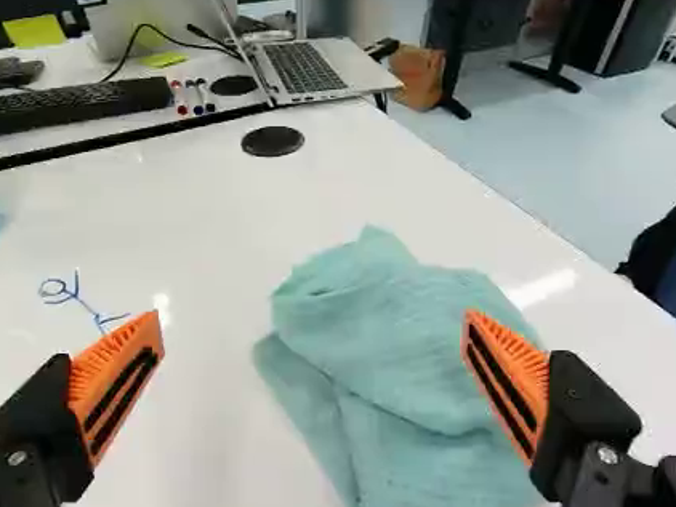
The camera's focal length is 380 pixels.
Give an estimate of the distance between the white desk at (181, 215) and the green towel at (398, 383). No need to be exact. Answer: The straight-line distance between the white desk at (181, 215) and the green towel at (398, 383) is 294 millimetres.
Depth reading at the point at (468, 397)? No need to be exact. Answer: The point at (468, 397) appears at a camera distance of 235 millimetres.
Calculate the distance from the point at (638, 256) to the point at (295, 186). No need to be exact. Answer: The estimated distance from the point at (295, 186) to the point at (638, 256) is 788 millimetres.
